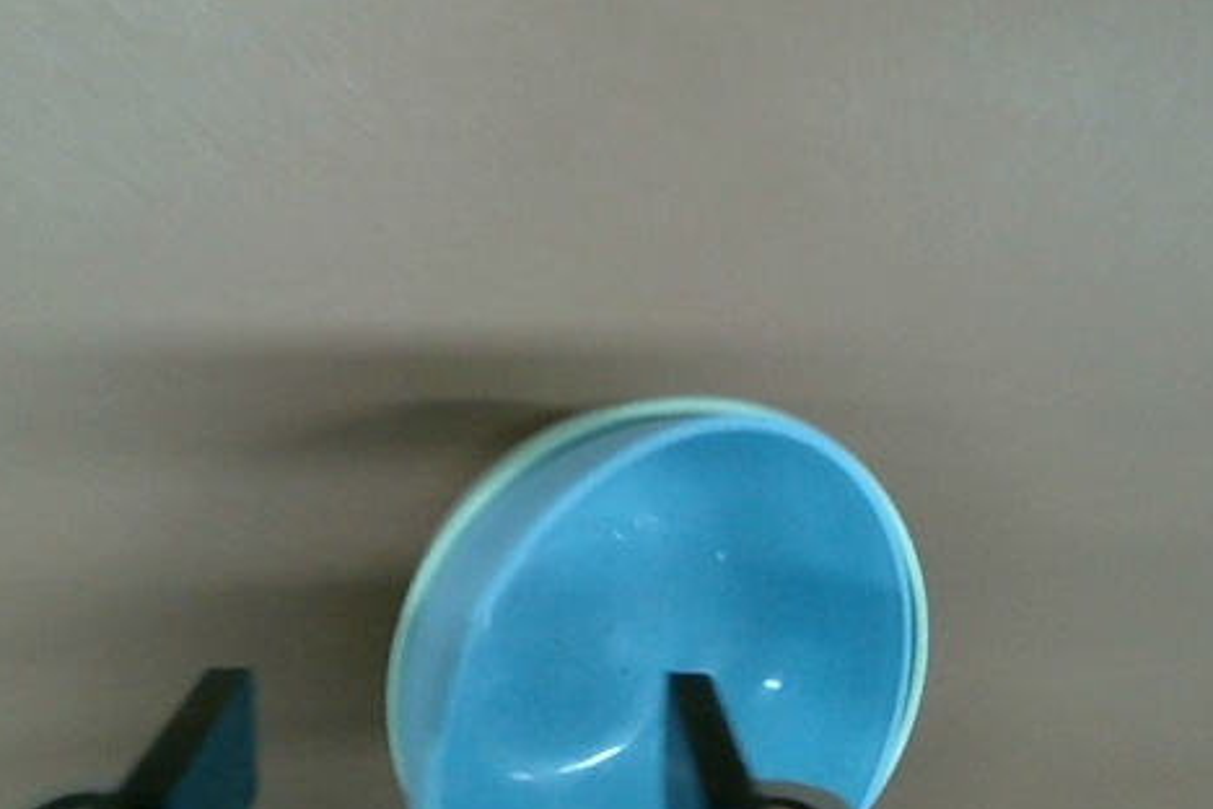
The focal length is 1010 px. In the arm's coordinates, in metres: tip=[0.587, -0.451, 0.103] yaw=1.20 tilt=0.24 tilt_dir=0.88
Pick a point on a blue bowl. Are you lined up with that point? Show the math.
Blue bowl: pixel (698, 597)
Spot straight below the gripper: (391, 511)
Error right in the image ≈ 0.077 m
Error up in the image ≈ -0.025 m
Image right, in the arm's axes = (cos(yaw), sin(yaw)) = (cos(1.20), sin(1.20)) = (0.362, 0.932)
Image up, in the arm's axes = (-sin(yaw), cos(yaw)) = (-0.932, 0.362)
Move = error right × image right + error up × image up = 0.077 × (0.362, 0.932) + (-0.025) × (-0.932, 0.362) = (0.051, 0.063) m
New position = tip + move = (0.587, -0.451) + (0.051, 0.063) = (0.638, -0.388) m
Length of the move = √(0.051² + 0.063²) = 0.081 m
Lined up (within 0.02 m)? 0.081 ≥ 0.02, so no
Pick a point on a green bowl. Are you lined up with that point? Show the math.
Green bowl: pixel (418, 592)
Spot straight below the gripper: (391, 511)
Error right in the image ≈ 0.004 m
Error up in the image ≈ -0.016 m
Image right, in the arm's axes = (cos(yaw), sin(yaw)) = (cos(1.20), sin(1.20)) = (0.362, 0.932)
Image up, in the arm's axes = (-sin(yaw), cos(yaw)) = (-0.932, 0.362)
Move = error right × image right + error up × image up = 0.004 × (0.362, 0.932) + (-0.016) × (-0.932, 0.362) = (0.016, -0.002) m
New position = tip + move = (0.587, -0.451) + (0.016, -0.002) = (0.603, -0.453) m
Length of the move = √(0.016² + (-0.002)²) = 0.016 m
Lined up (within 0.02 m)? 0.016 < 0.02, so yes
